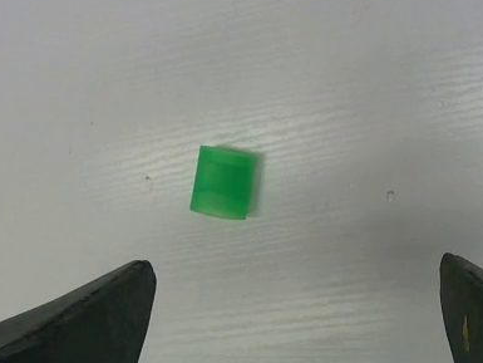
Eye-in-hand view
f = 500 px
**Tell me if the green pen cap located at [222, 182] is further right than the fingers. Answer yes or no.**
no

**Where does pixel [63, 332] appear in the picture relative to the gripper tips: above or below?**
below

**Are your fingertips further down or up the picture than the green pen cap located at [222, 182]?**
down

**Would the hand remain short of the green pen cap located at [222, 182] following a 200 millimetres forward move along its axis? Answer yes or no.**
no

